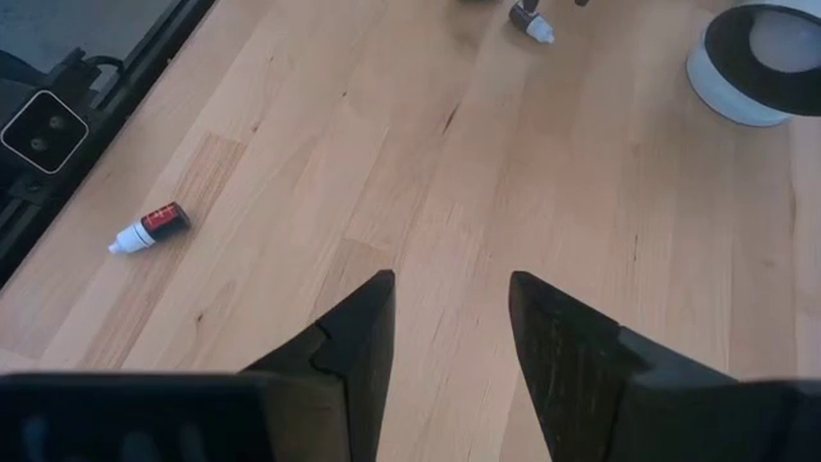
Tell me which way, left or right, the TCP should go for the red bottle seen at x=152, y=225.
left
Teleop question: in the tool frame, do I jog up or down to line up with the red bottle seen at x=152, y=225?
down
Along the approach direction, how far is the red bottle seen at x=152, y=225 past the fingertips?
approx. 15 centimeters
